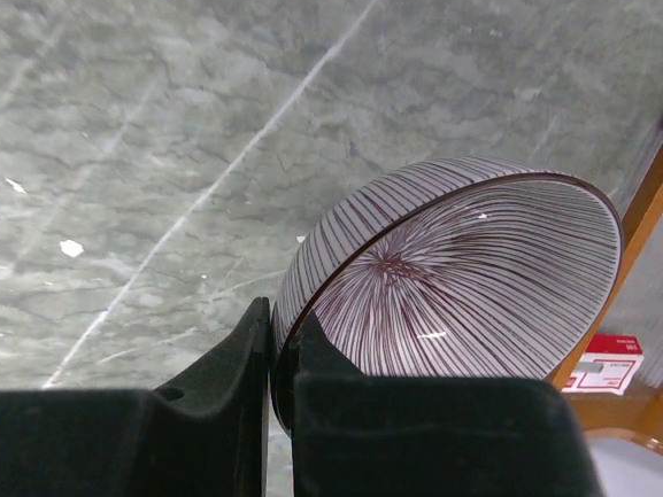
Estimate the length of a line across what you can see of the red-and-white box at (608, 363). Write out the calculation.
Physical span ≈ 5.0 cm
Endpoints: (592, 392), (625, 335)
Span in the image = √((625 − 592)² + (392 − 335)²) = 66 px
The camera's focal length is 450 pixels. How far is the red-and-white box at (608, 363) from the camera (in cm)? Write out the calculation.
Depth = focal length × physical span ÷ span in the image = 450 × 5.0 ÷ 66 = 34.1 cm
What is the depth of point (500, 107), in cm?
22.2
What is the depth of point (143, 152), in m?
0.172
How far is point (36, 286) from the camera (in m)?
0.180
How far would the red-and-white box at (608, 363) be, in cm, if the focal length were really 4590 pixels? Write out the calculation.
Depth = focal length × physical span ÷ span in the image = 4590 × 5.0 ÷ 66 = 347.7 cm
